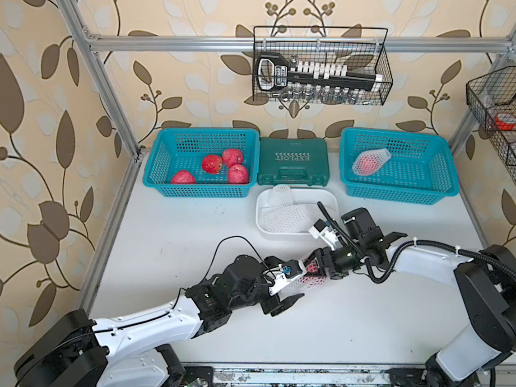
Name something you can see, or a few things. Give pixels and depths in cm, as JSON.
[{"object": "green plastic tool case", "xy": [282, 161], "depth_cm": 114.0}, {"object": "black white tool in basket", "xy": [302, 79], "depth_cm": 84.8}, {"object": "red object in wire basket", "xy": [505, 122], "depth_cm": 82.2}]
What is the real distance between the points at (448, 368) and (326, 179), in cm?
62.0
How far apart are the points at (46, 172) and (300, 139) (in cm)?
78.3
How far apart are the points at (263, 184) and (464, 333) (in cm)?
70.5
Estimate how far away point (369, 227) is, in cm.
74.9
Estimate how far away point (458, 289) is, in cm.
49.6
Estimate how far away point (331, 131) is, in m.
1.192
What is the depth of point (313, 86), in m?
0.890
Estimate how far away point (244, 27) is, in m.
0.920
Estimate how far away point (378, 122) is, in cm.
117.0
